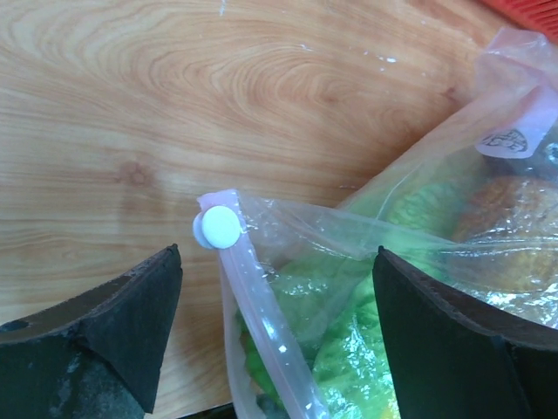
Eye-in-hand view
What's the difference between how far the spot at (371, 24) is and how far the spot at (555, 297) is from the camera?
10.6 cm farther.

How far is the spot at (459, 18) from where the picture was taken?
Roughly 31.9 cm from the viewpoint.

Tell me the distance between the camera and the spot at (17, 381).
The depth is 5.7 cm.

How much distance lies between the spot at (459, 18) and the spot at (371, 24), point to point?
Estimated: 11.7 cm.

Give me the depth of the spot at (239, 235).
About 13.9 cm from the camera.

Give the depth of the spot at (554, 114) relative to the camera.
17.5 cm from the camera.

